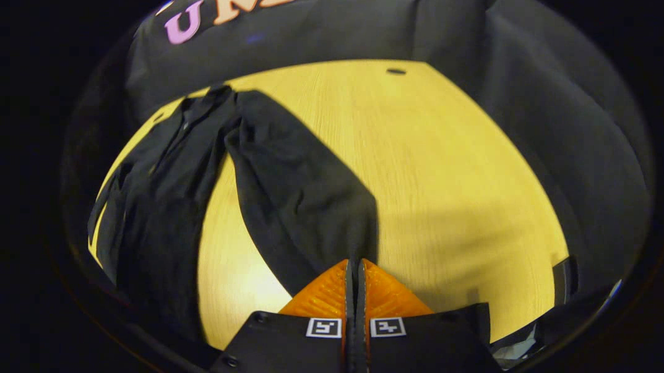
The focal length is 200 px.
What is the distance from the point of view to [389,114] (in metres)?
0.33

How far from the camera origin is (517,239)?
16.3 centimetres

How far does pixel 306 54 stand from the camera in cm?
62.8

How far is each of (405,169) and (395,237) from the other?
0.10 meters

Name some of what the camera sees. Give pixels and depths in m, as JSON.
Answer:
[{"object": "table", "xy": [455, 174], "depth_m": 0.233}]

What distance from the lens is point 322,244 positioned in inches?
7.28

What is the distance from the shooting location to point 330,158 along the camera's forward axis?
0.26 m

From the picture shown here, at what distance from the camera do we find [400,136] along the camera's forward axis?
287mm

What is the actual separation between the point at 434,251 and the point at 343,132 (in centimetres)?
23.1

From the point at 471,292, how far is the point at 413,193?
0.14m

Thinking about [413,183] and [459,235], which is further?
[413,183]

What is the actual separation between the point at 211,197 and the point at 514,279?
40.3cm

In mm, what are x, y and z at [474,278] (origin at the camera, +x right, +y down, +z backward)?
(145, 106, -150)

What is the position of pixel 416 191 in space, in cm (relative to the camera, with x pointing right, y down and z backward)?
(9.8, 0.5, -22.4)

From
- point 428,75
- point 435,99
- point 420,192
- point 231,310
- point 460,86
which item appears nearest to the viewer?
point 231,310

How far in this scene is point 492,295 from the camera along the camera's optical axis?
132 mm

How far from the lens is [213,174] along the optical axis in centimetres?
26.8

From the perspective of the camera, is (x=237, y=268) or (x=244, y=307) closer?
(x=244, y=307)
